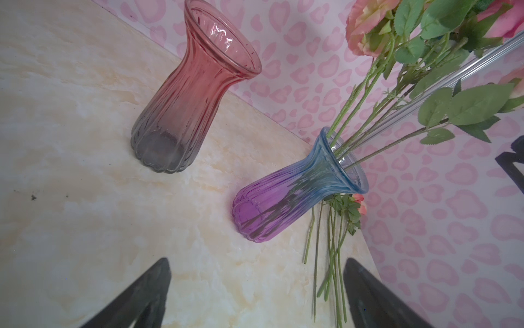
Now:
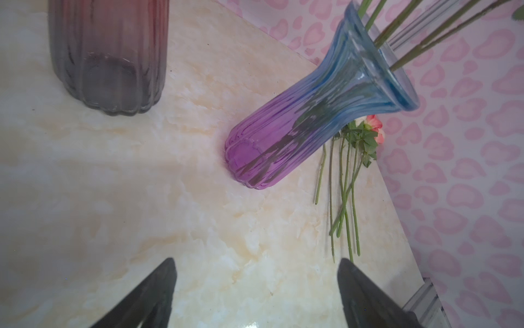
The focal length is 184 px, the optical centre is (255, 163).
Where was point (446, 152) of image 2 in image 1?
[420, 228]
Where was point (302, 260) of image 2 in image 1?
[290, 317]
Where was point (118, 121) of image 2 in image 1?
[160, 177]
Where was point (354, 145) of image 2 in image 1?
[339, 213]
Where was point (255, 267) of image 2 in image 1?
[248, 315]
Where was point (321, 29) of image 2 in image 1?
[311, 119]
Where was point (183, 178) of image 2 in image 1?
[199, 225]
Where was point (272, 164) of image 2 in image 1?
[269, 222]
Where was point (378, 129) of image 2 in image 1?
[360, 201]
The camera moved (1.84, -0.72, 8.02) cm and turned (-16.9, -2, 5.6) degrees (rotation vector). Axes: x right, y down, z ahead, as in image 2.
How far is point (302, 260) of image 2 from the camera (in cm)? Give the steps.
In image 1: (290, 317)
Lens distortion: small, but non-square pixels can throw off triangulation
Depth ≈ 30.7 cm
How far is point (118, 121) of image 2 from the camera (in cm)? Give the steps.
In image 1: (160, 177)
Lens distortion: small
With the camera's turn undone = (160, 177) rotated by (16.9, 2, -5.6) degrees = (166, 131)
Parallax in x = 166 − 118 = 48 px
Pixels from centre = 166 − 255 = -89 px
Depth = (focal length × move right − pixels from centre × move ahead) / parallax = (184 × 1.84 − (-89) × 8.02) / 48 = (338.56 − (-713.78)) / 48 = 1052.34 / 48 = 21.9 cm
